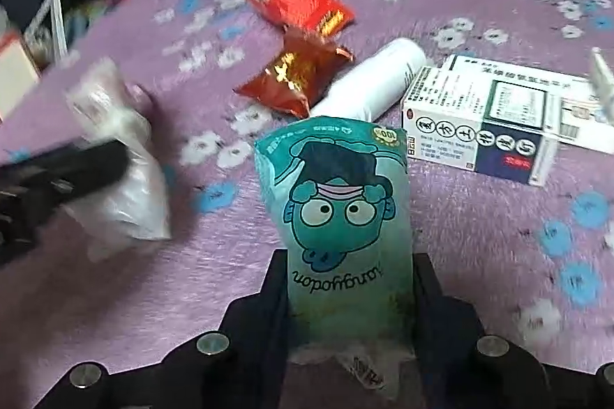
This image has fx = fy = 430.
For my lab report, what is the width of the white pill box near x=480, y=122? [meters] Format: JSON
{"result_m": 0.051}
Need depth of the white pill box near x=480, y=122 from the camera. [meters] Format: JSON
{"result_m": 0.189}
